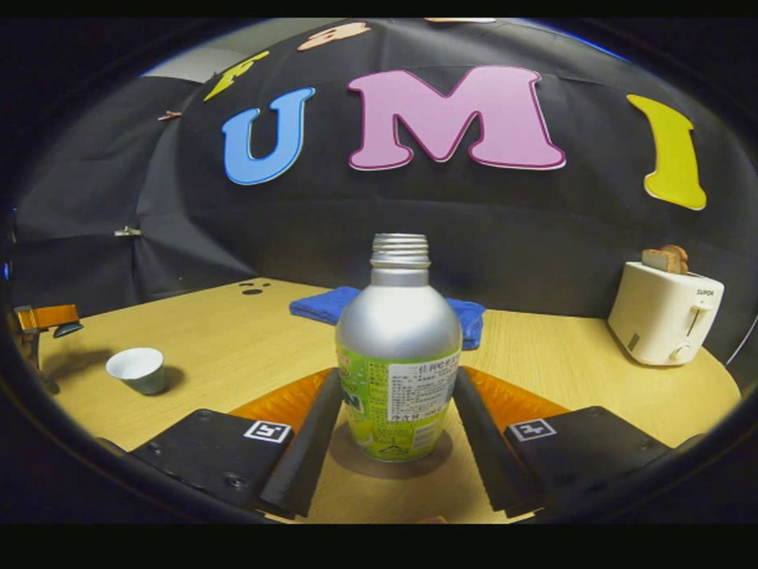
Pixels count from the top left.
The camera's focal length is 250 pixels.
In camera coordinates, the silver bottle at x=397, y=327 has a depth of 10.4cm.
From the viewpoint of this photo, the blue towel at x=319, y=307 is 36.6cm away.
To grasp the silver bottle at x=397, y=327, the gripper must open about 5.8cm.
